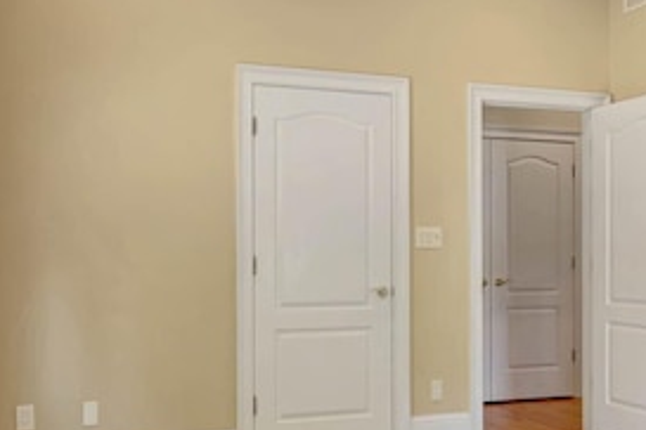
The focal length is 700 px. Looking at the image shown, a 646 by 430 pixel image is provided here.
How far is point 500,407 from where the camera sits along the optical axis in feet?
18.1

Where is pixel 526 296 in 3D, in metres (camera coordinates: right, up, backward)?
(1.68, -0.70, -5.93)

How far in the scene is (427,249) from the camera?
4079mm

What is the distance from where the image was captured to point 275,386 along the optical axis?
145 inches

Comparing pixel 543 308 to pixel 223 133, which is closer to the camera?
pixel 223 133

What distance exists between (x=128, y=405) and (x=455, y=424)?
1.88 m

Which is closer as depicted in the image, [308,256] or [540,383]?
[308,256]

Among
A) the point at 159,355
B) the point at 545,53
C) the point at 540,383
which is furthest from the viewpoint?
the point at 540,383

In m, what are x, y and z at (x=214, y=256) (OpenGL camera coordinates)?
(-0.58, -0.22, -3.62)

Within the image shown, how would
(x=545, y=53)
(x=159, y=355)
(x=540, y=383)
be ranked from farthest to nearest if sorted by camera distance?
1. (x=540, y=383)
2. (x=545, y=53)
3. (x=159, y=355)

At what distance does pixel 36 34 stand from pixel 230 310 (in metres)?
1.66

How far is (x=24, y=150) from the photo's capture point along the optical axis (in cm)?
331

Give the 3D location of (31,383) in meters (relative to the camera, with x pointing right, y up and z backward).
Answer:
(-1.41, -0.82, -3.25)

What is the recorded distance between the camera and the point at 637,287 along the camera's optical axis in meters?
4.14

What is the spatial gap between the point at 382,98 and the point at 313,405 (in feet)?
5.77

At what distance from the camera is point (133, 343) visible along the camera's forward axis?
3434 millimetres

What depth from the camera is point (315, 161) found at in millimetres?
3863

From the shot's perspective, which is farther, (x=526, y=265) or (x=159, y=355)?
(x=526, y=265)

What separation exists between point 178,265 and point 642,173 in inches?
105

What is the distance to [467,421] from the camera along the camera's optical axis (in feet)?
13.4

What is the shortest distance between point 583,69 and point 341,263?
6.64 feet

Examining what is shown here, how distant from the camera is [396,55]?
13.4 ft

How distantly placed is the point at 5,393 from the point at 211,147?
1.58m
